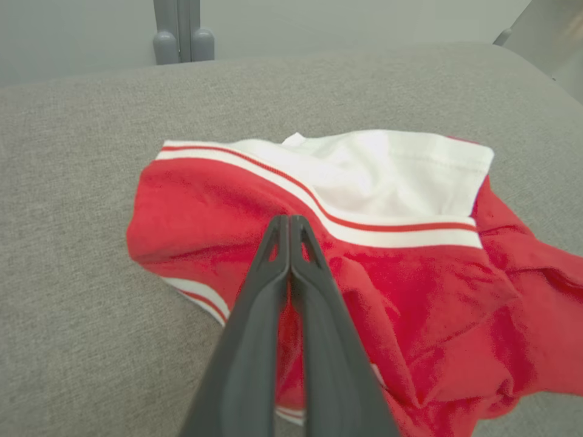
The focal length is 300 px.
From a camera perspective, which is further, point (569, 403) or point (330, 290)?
point (569, 403)

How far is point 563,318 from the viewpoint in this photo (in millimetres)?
154

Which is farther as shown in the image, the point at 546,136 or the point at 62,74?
the point at 62,74

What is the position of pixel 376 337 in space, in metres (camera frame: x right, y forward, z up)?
(0.032, 0.112, -0.044)

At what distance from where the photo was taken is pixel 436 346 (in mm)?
131

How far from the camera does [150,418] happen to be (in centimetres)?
13.1

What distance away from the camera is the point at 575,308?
0.528 feet

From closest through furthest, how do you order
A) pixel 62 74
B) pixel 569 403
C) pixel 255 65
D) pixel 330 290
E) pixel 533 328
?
pixel 330 290, pixel 533 328, pixel 569 403, pixel 255 65, pixel 62 74

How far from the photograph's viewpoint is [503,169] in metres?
0.286

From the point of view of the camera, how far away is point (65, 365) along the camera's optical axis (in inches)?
5.19

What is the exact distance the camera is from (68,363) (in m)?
0.132

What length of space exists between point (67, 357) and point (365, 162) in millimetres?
179

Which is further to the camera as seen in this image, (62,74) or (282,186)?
(62,74)

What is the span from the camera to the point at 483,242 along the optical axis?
163 millimetres

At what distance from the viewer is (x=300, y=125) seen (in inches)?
9.81

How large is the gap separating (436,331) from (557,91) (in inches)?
20.28

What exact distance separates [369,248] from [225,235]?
68 millimetres

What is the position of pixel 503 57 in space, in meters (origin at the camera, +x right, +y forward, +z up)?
(0.336, 0.459, 0.255)

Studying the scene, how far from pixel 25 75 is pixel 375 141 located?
0.574 meters

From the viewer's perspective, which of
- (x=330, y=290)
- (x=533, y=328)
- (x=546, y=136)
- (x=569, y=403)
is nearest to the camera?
(x=330, y=290)

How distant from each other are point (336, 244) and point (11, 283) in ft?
0.544

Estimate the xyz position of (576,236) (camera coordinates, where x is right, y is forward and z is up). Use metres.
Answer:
(0.257, 0.267, -0.016)

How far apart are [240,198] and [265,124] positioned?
14.3 cm
